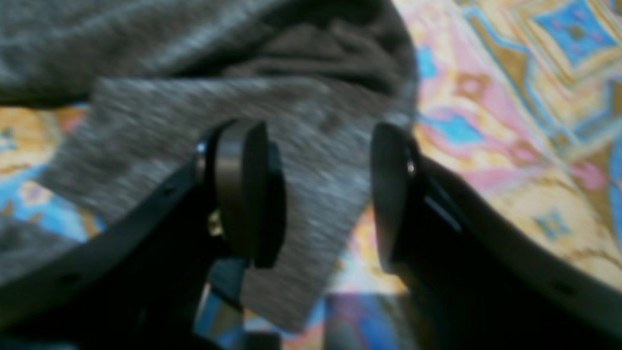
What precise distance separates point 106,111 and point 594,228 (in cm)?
18.3

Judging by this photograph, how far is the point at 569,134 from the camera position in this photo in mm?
131

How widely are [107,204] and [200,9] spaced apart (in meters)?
0.08

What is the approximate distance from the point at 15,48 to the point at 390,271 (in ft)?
0.54

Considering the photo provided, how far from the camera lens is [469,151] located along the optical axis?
12.9 cm

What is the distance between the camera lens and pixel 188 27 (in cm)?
11.8

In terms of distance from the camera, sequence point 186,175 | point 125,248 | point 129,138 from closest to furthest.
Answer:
point 125,248 < point 186,175 < point 129,138

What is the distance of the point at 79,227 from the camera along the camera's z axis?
0.12 metres

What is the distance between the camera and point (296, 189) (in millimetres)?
110

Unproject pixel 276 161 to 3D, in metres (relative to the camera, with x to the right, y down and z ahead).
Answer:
(-0.012, -0.005, 0.111)

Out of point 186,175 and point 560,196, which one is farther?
point 560,196

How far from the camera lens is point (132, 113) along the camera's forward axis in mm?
109

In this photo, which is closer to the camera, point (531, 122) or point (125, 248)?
point (125, 248)

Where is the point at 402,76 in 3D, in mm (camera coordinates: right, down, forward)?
(35, -38, 124)

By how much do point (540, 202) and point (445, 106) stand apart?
51 millimetres

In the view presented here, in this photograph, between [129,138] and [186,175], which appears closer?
[186,175]

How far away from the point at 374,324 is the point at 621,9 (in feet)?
0.60

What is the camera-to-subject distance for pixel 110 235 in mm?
65

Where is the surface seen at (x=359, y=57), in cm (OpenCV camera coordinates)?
(1.8, -4.4, 12.0)

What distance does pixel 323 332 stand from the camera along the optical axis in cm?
11.2

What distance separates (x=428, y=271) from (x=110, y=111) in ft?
0.37

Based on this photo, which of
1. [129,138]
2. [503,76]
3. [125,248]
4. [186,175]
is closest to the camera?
[125,248]

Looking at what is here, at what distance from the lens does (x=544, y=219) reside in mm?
122
